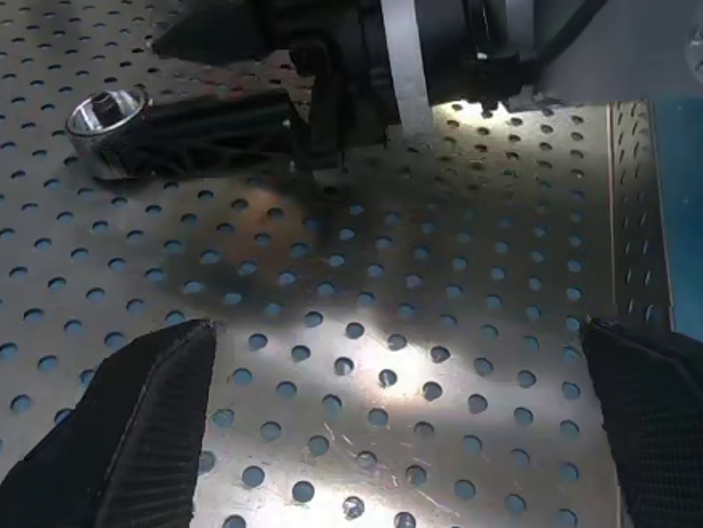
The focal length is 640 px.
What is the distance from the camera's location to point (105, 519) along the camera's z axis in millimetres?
58

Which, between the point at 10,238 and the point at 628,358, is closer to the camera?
the point at 628,358

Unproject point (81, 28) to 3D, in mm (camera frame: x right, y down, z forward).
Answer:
(-146, -128, 334)

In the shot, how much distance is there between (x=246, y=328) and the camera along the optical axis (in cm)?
20.8

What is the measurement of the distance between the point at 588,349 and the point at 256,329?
128 mm

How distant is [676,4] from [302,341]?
0.485 feet

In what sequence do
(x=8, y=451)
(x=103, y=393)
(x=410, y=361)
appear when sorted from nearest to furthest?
(x=103, y=393)
(x=8, y=451)
(x=410, y=361)

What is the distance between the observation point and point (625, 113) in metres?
0.29

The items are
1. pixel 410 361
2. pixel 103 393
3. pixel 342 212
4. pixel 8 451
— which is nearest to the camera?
pixel 103 393

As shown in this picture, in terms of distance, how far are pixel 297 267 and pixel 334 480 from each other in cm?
8.2

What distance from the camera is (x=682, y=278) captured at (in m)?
0.23

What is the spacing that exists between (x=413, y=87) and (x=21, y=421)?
15.9 cm

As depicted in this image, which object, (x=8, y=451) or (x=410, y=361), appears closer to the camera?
(x=8, y=451)

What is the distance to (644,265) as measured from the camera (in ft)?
0.74

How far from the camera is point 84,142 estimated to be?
0.796ft

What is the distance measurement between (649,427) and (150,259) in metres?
0.18

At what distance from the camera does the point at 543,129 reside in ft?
0.99

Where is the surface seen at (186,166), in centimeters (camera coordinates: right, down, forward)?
(-6.5, -3.8, 24.5)

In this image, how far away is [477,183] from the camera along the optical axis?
269 mm

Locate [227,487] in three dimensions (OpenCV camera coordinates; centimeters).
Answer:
(-3.5, 6.3, 17.3)

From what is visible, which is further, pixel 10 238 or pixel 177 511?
pixel 10 238

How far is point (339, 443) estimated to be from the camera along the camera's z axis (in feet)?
0.60
